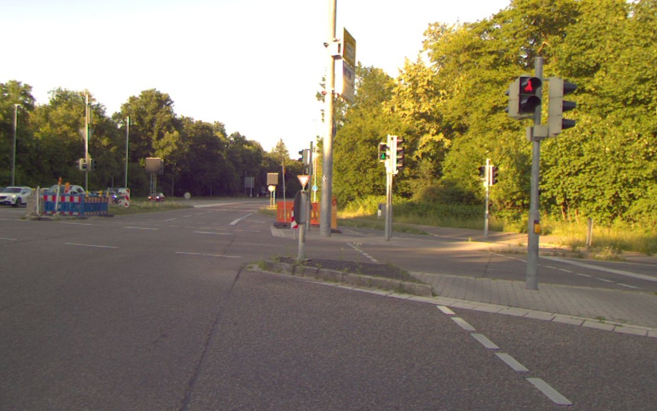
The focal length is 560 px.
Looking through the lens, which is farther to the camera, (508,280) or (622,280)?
(622,280)

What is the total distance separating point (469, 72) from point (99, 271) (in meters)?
36.6

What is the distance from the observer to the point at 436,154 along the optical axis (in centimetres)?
5073

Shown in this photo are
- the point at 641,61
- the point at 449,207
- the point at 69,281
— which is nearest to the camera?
the point at 69,281

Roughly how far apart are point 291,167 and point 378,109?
15.0 metres

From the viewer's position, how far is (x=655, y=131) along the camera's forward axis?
28436 mm

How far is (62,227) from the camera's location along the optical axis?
54.5 ft

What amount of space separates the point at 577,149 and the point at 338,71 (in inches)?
598

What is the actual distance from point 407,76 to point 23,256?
48.8 m

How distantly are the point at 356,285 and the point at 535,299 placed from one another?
7.89 feet

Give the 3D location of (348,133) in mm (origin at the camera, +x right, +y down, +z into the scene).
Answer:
(1603, -5941, 48547)

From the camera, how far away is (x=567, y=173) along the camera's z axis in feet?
96.2

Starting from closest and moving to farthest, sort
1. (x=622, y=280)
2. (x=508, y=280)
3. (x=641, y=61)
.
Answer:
(x=508, y=280), (x=622, y=280), (x=641, y=61)

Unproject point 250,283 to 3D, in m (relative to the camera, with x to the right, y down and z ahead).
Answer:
(-1.12, 1.06, 7.94)

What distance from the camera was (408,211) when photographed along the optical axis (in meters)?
35.4

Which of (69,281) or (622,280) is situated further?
(622,280)

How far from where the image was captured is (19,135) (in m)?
64.1

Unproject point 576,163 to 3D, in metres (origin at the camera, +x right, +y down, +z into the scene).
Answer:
(11.89, -2.00, 28.63)

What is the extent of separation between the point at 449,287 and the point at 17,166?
64.4 m

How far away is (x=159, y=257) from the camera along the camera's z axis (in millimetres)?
10287

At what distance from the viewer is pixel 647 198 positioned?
27.8 m

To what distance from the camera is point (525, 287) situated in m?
8.93

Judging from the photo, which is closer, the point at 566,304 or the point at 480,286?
the point at 566,304
